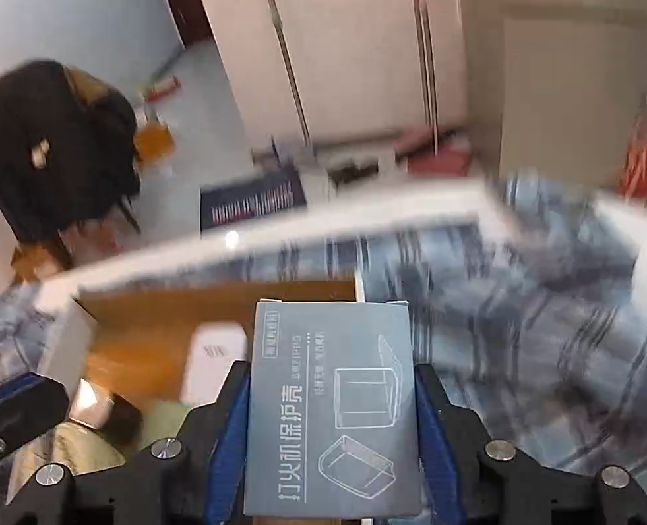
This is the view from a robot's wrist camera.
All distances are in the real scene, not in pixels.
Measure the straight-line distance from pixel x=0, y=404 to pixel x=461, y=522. The vector from pixel x=0, y=404 to pixel x=461, y=522 has a length of 142 millimeters.
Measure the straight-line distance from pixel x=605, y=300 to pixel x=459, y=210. The vector from pixel x=605, y=300 to pixel x=459, y=210 has a length of 157 millimeters.
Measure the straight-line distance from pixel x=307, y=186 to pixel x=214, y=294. The vector from pixel x=307, y=186 to pixel x=214, y=294 has a length of 1385 millimeters.
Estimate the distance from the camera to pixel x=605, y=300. The distance from the camera to pixel x=605, y=300 is 221 millimeters.
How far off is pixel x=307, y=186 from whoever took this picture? The depth of pixel x=307, y=186 is 1624 millimeters.
